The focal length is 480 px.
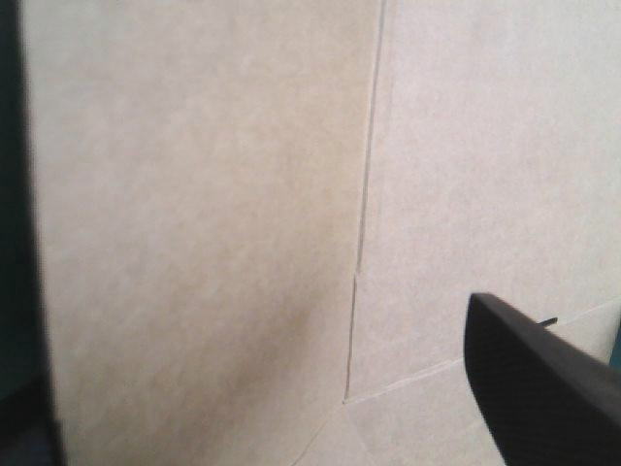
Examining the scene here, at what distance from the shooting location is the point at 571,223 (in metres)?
0.231

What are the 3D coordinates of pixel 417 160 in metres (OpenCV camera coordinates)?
(0.039, -0.017, 0.168)

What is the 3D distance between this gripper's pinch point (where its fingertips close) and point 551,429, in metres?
0.055

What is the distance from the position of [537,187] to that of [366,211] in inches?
3.63

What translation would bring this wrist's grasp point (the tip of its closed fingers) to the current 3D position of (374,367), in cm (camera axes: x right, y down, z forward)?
(2.5, 3.0, 6.8)

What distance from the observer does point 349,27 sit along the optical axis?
5.50 inches

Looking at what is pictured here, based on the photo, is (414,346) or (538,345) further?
(414,346)

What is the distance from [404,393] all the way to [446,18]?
14.6 cm

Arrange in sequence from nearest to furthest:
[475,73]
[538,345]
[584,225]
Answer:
[538,345] < [475,73] < [584,225]

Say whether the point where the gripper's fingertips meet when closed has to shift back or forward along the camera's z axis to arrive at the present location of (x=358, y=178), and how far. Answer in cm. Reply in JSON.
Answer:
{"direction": "forward", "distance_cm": 3.7}

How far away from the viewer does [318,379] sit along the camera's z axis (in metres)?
0.172

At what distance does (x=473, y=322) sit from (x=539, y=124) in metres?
0.119

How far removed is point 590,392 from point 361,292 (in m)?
0.102

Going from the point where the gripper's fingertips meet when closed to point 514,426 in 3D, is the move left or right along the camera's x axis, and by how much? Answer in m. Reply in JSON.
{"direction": "right", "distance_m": 0.040}

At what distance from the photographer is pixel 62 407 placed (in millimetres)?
77

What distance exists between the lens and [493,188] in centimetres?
19.4

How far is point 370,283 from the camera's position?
17.4 cm

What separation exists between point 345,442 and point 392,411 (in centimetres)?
2.4

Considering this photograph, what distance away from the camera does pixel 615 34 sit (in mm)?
205

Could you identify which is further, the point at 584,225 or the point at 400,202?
the point at 584,225

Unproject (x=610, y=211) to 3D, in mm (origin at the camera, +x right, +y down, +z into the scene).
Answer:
(154, 1, 246)

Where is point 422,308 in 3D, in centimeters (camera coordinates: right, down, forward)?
(4.6, 3.9, 19.1)

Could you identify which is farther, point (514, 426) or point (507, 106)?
point (507, 106)

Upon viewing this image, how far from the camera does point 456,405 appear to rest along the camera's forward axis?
0.725 feet

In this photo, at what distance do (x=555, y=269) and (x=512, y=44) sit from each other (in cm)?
11.7

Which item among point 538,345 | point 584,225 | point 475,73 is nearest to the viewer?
point 538,345

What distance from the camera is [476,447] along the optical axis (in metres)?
0.243
